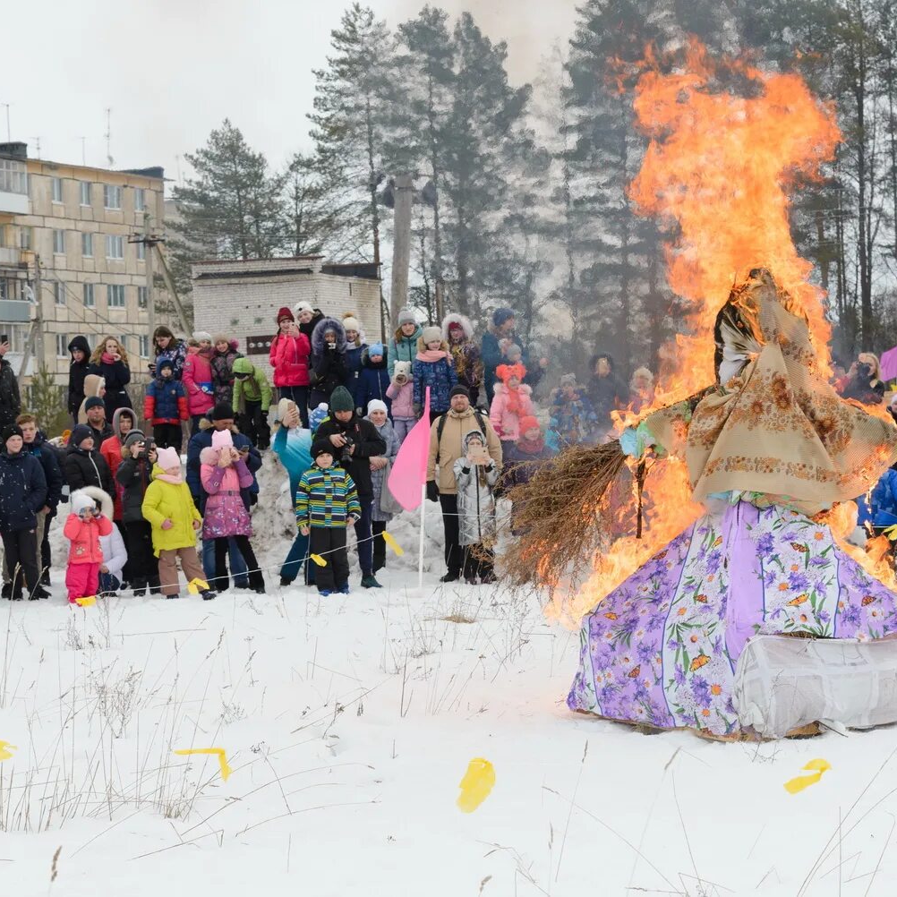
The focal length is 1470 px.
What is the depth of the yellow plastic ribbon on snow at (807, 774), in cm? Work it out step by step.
Edges: (789, 793), (826, 760)
Real size: about 20.4 cm
Size in the image = sqrt((826 - 789)^2 + (793 - 760)^2) = 50 px
Distance = focal length * real size / size in the image = 1470 * 20.4 / 50 = 599.8 cm
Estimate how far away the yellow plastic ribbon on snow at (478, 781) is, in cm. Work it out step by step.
Edges: (487, 759), (464, 813)
Real size: about 24.5 cm
Size in the image = sqrt((487 - 464)^2 + (813 - 759)^2) = 59 px
Distance = focal length * real size / size in the image = 1470 * 24.5 / 59 = 610.4 cm
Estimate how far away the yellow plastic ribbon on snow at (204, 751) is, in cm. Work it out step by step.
Edges: (175, 750), (228, 778)
Real size: about 25.0 cm
Size in the image = sqrt((228 - 175)^2 + (778 - 750)^2) = 60 px
Distance = focal length * real size / size in the image = 1470 * 25.0 / 60 = 612.5 cm
